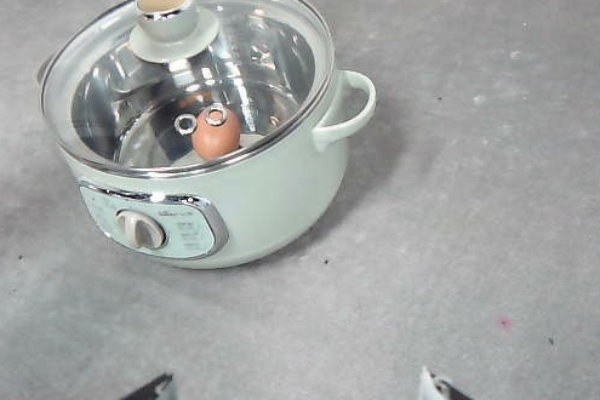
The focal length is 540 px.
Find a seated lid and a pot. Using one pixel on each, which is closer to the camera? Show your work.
Seated lid: pixel (187, 84), depth ~ 51.2 cm
Pot: pixel (262, 211), depth ~ 42.8 cm
Depths: 42.8 < 51.2
Answer: pot
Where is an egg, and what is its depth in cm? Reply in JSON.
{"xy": [217, 133], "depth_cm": 45.8}
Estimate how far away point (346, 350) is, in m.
0.441
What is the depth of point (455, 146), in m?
0.544
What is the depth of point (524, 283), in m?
0.454
